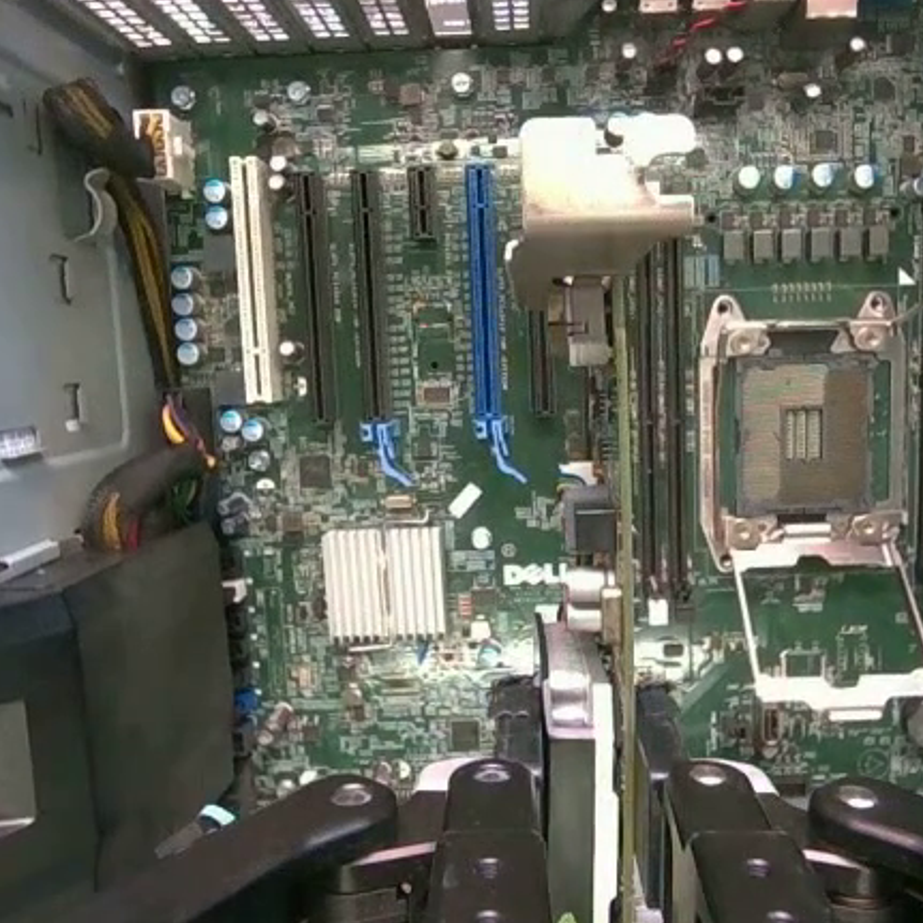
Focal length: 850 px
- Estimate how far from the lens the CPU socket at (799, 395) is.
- About 30.9cm
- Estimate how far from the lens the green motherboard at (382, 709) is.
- About 32.6cm
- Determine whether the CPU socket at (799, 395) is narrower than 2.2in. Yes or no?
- No
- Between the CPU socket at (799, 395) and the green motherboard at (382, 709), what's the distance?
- About 19.8cm
